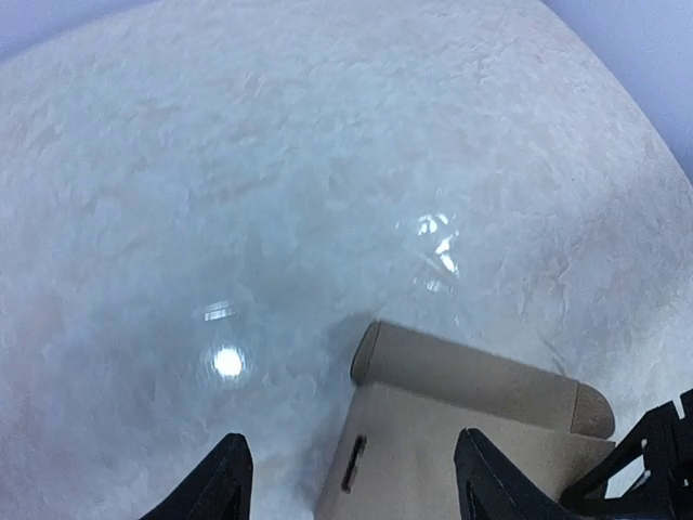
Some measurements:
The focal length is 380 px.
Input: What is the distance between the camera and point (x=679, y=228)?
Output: Around 0.371 m.
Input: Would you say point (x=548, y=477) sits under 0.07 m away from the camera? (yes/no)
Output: No.
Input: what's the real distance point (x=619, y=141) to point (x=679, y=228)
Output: Approximately 0.142 m.
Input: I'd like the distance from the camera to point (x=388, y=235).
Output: 0.286 m or so.
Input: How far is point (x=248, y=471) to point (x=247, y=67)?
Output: Around 0.349 m, point to point.
